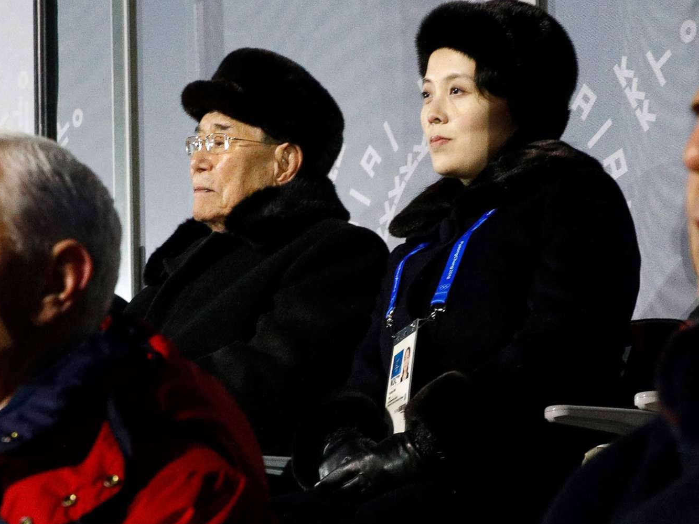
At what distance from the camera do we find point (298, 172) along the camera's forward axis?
431 centimetres

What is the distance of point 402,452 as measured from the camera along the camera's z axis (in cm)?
290

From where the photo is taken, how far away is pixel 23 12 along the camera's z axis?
7.30 meters

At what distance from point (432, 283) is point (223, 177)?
1.08 meters

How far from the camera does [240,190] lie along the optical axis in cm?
423

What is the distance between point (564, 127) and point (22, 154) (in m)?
1.70

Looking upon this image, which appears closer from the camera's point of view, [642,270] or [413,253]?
[413,253]

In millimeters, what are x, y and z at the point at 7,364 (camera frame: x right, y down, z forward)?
(-452, 136, 2119)

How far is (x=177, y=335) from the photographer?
4.03m

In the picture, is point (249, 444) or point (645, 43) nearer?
point (249, 444)

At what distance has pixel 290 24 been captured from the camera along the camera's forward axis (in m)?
6.07

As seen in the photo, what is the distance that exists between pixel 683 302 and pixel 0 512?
2.84 m

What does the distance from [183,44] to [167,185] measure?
0.58 metres

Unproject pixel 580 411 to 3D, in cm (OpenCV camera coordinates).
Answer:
(36, 23, 247)

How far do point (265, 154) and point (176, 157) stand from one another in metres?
2.29

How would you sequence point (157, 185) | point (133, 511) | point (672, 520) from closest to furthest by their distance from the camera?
1. point (672, 520)
2. point (133, 511)
3. point (157, 185)

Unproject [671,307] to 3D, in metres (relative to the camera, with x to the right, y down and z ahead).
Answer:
(0.90, 0.13, 4.43)

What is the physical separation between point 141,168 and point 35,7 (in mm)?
1049

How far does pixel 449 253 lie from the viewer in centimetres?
333

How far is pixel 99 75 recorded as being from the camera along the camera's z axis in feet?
22.7

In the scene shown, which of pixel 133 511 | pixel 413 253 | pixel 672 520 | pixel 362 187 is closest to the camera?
pixel 672 520

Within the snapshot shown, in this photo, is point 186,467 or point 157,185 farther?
point 157,185

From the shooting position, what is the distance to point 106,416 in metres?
1.95
